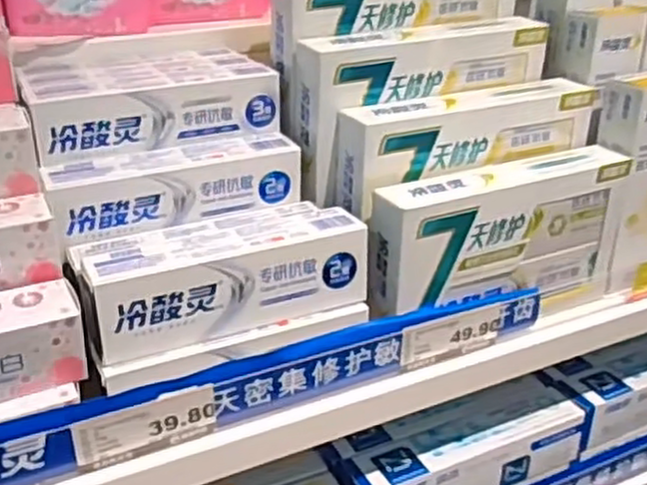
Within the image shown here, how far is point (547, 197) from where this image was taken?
0.57 meters

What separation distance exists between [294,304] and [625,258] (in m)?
0.32

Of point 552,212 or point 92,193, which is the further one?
point 552,212

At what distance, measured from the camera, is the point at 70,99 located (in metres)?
0.51

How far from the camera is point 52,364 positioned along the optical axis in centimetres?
43.5

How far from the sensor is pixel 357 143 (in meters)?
0.54

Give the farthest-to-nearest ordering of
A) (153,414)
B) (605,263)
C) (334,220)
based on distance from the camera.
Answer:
(605,263) > (334,220) > (153,414)

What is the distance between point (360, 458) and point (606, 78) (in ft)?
1.26

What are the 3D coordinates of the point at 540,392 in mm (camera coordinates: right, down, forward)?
(206, 143, 706)

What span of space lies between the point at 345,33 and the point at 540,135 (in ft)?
0.59

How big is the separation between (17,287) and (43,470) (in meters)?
0.12

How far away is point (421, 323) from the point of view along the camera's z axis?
54.8 centimetres

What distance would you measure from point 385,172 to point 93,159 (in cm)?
21.5

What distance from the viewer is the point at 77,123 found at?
1.682 ft

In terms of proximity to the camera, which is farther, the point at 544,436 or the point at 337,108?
the point at 544,436

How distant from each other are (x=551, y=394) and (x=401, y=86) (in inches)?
13.16

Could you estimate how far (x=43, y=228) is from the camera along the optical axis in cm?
44.4

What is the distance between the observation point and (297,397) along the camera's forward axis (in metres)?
0.52

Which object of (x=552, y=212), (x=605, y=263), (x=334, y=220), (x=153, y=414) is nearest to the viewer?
(x=153, y=414)

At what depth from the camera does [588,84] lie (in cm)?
62.5

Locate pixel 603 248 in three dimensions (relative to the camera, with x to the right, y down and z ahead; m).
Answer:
(0.235, 0.005, 0.627)

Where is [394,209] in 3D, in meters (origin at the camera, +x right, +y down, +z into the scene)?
(0.050, -0.023, 0.515)

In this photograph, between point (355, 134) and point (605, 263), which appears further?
point (605, 263)
